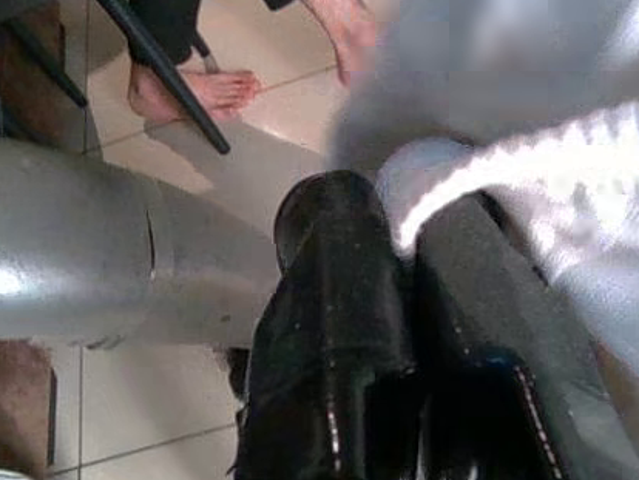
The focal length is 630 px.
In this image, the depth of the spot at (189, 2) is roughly 87.1 centimeters.
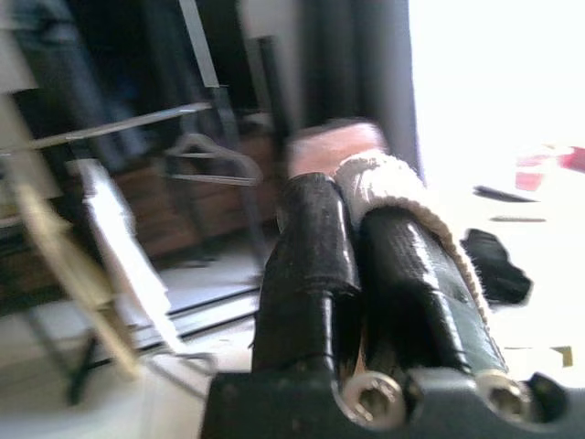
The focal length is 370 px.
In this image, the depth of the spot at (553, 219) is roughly 73.6 centimeters.
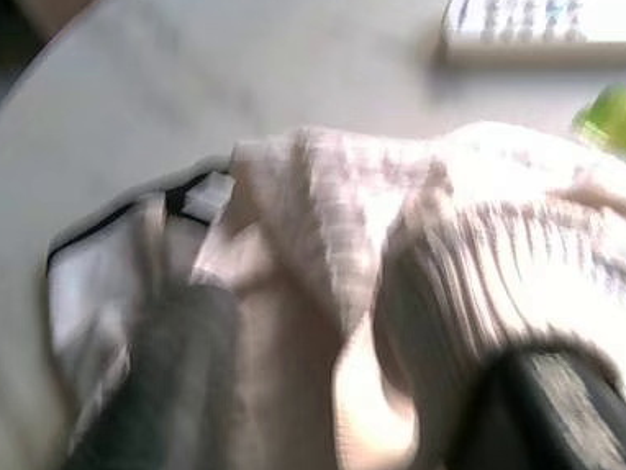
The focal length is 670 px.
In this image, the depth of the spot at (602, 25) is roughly 31.9 centimeters.
